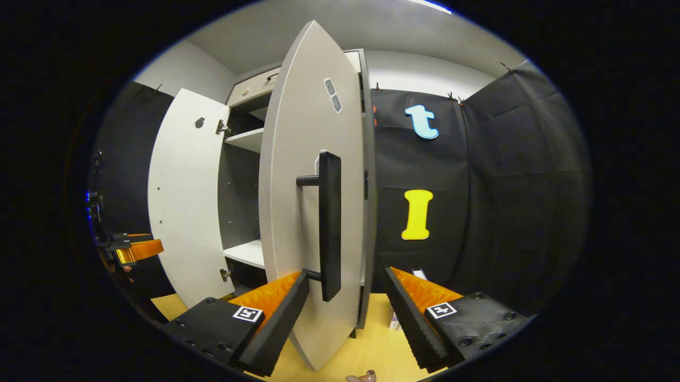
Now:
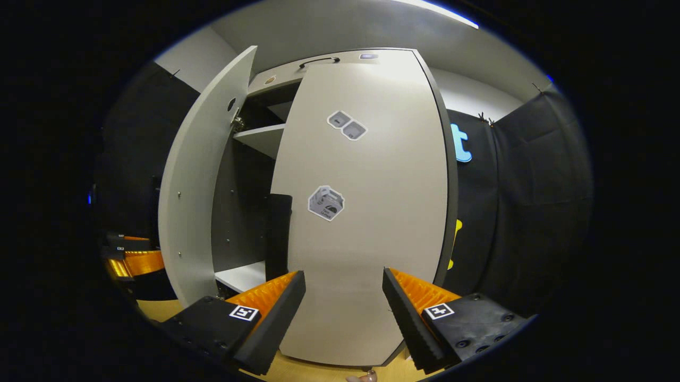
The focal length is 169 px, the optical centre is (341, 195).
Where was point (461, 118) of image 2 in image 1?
[429, 98]
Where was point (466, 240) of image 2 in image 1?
[439, 210]
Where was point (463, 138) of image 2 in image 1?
[429, 117]
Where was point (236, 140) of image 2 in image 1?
[227, 144]
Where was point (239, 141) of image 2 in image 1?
[229, 144]
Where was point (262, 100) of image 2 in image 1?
[242, 109]
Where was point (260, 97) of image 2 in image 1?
[240, 107]
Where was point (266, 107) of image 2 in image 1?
[248, 113]
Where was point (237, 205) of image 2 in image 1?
[235, 194]
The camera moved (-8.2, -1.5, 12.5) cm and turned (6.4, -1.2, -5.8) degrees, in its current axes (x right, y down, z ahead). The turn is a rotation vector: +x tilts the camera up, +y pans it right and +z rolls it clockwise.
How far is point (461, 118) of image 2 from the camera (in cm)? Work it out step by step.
Match in image 1: (429, 98)
Lens distortion: too large to triangulate
Depth: about 69.6 cm
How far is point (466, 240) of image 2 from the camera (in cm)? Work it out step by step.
Match in image 1: (439, 210)
Lens distortion: too large to triangulate
Depth: about 57.4 cm
